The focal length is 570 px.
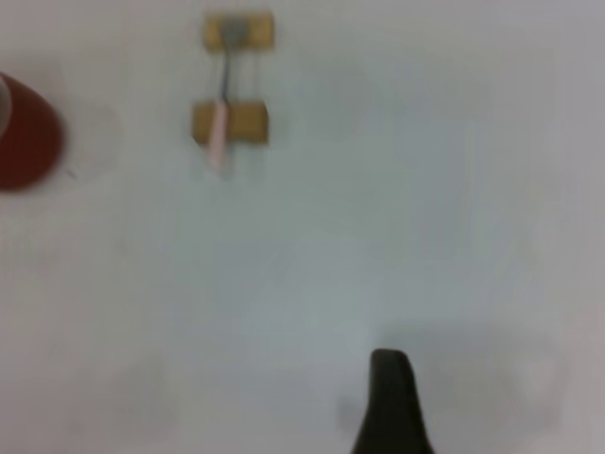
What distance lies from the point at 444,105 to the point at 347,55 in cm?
10.0

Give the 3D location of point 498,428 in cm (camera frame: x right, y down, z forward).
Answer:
(15.5, 15.2, 44.6)

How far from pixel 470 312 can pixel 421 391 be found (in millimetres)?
74

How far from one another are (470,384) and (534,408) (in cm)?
5.0

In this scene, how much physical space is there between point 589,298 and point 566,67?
205 mm

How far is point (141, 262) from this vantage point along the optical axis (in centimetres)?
49.4

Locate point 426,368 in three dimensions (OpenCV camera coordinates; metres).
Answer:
(0.103, 0.109, 0.459)

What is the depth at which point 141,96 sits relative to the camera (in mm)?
533

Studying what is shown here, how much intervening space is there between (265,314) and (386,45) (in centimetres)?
26.8

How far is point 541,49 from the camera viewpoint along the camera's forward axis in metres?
0.519

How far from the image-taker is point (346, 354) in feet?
1.527

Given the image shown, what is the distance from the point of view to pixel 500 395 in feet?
1.480

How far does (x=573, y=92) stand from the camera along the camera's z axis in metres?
0.507

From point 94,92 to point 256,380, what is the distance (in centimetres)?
30.3

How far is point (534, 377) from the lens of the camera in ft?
1.483

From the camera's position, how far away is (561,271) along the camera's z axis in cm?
46.9

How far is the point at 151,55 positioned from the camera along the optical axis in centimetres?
54.4

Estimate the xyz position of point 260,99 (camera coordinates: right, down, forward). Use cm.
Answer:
(-3.4, -12.0, 52.4)
